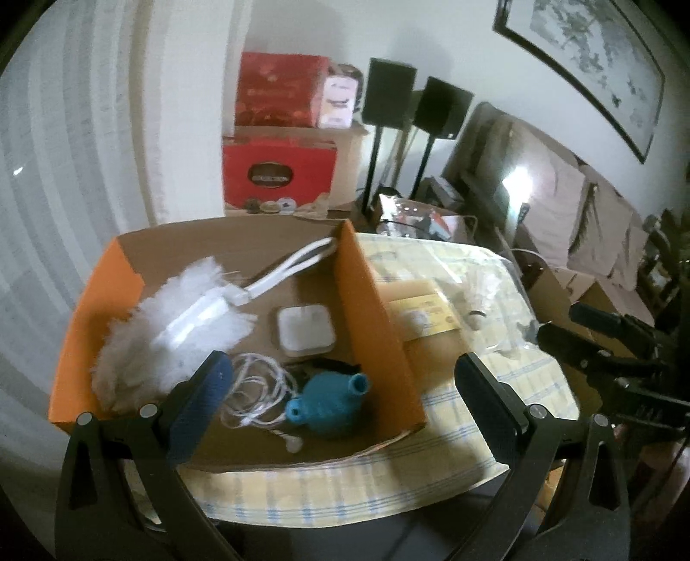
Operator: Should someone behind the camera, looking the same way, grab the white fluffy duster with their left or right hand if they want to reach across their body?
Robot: right
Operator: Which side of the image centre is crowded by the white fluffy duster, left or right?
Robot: left
